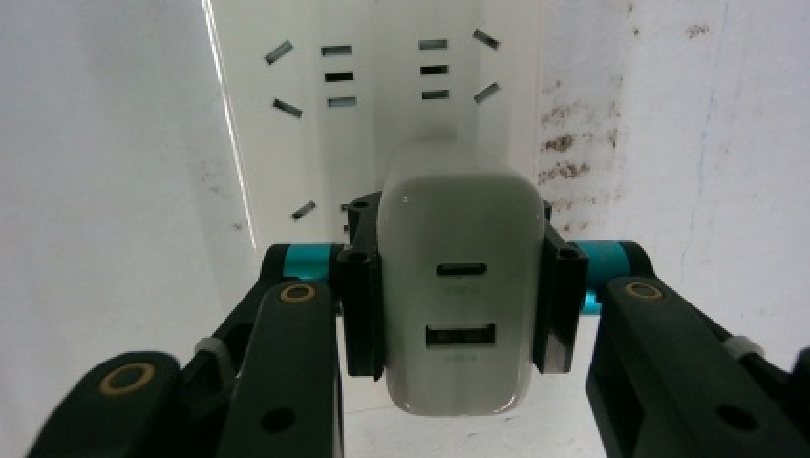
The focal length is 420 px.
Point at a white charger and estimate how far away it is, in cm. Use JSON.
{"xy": [459, 220], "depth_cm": 7.8}
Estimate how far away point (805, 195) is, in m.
0.18
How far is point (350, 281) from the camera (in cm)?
8.0
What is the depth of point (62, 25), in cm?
11.9
